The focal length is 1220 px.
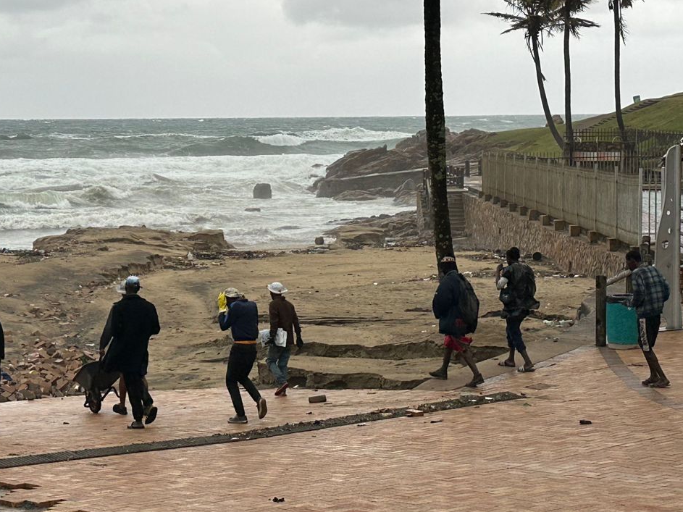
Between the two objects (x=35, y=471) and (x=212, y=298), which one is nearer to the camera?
(x=35, y=471)

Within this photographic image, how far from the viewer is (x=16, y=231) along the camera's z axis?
48498 mm

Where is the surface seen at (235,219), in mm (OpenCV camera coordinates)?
(-4687, -1593, 53655)

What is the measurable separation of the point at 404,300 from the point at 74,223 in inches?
1236

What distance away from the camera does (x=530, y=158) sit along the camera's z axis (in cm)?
3423

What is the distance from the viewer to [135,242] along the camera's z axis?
34.6 metres

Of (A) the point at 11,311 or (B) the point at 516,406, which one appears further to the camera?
(A) the point at 11,311

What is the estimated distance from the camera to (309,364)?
16664 mm

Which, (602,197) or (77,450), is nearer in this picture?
(77,450)

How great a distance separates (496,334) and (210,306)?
7.89 m

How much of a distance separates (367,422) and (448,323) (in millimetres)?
2293

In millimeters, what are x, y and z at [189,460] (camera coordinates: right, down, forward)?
(-1349, 1811, 10811)

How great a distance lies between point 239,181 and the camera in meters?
77.1

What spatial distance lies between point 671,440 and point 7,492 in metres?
5.66

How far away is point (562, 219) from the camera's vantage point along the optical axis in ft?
91.1

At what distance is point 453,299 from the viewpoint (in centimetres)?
1414

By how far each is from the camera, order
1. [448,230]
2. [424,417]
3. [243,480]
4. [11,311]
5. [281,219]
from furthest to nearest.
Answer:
[281,219]
[11,311]
[448,230]
[424,417]
[243,480]

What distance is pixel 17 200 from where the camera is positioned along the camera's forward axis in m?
57.7

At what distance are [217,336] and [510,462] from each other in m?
10.8

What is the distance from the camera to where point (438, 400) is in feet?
45.0

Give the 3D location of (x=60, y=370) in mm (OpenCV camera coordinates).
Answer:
(-4127, 1681, 17827)

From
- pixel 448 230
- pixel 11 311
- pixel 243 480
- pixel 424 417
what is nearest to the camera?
pixel 243 480

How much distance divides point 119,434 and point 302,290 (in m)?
13.3
